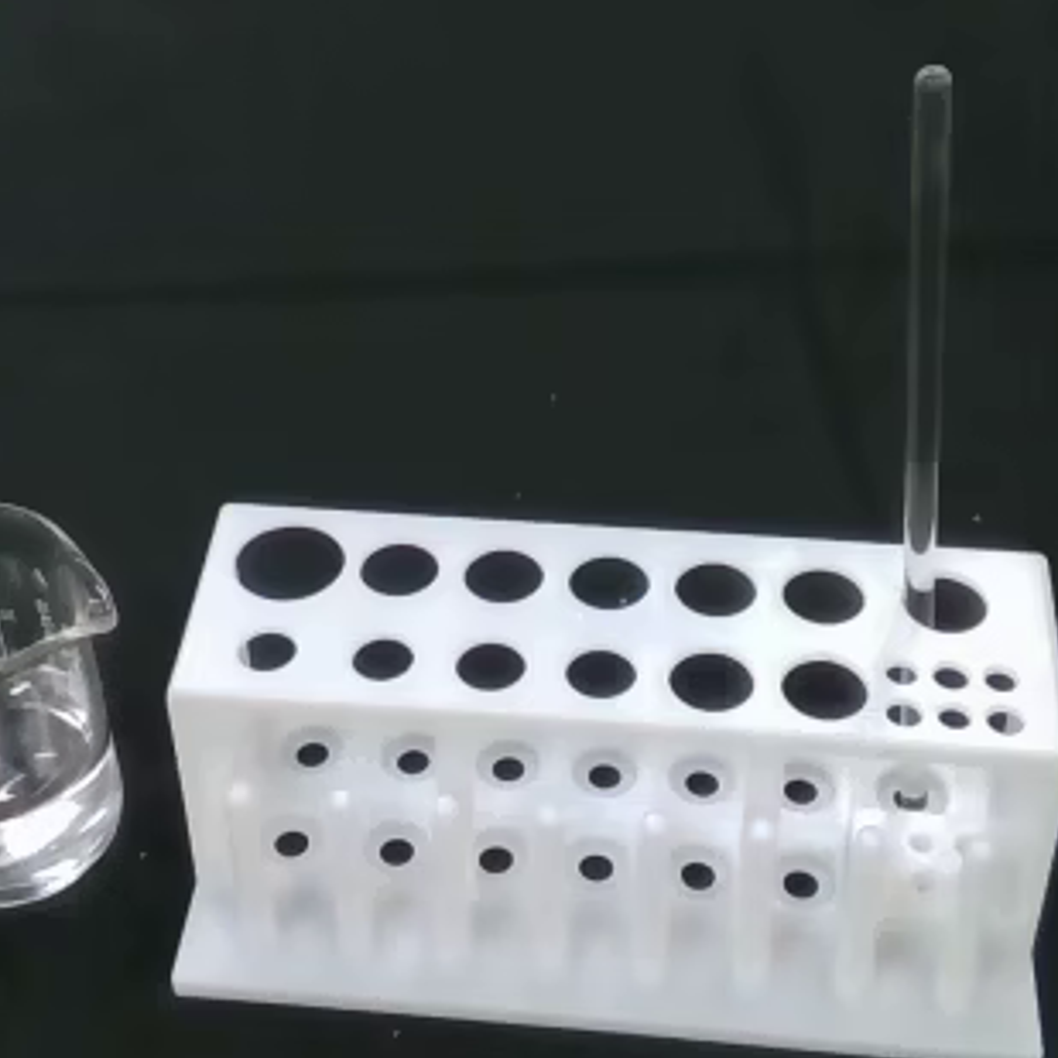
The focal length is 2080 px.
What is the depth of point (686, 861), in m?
0.553
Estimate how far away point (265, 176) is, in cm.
86.2
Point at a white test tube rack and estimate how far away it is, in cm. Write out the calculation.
Location: (604, 802)
Endpoints: (594, 1028), (639, 530)
Size in pixels = √((639 − 594)² + (1028 − 530)²) = 500 px
Actual size ≈ 13.3 cm
Depth = focal length × actual size / size in pixels = 2080 × 13.3 / 500 = 55.3 cm
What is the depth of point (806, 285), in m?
0.798
